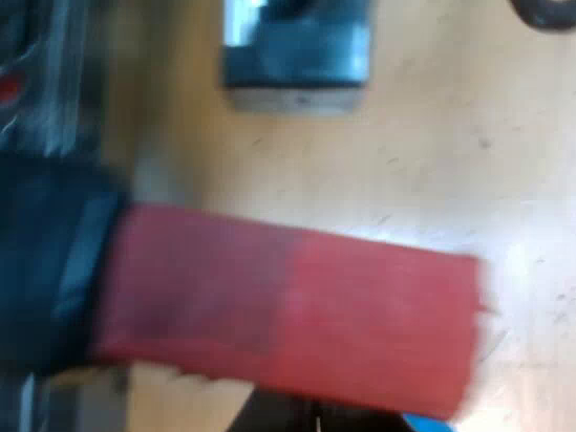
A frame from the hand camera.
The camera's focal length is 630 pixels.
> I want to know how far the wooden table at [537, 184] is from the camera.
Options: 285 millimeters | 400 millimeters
285 millimeters
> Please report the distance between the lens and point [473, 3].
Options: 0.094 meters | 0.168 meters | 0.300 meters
0.300 meters
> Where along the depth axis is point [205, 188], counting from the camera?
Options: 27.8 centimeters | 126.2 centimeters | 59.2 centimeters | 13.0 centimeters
27.8 centimeters
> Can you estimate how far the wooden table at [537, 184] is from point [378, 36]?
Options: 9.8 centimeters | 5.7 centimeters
9.8 centimeters
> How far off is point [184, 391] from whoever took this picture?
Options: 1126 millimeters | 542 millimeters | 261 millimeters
261 millimeters
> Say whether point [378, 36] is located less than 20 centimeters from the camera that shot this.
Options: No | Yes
No
